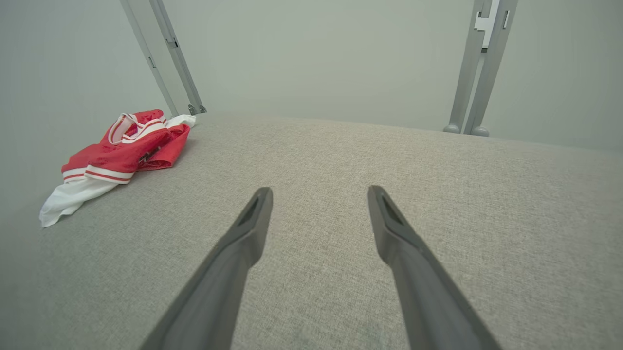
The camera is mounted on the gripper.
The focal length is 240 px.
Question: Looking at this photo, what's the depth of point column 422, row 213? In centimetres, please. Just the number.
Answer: 22.9

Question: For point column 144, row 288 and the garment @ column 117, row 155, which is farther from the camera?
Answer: garment @ column 117, row 155

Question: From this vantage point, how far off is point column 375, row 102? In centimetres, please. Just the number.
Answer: 70.5

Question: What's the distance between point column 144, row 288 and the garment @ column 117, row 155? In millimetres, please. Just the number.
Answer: 209

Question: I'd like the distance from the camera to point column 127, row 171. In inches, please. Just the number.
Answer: 13.2

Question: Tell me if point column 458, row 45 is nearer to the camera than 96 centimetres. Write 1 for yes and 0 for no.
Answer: 1

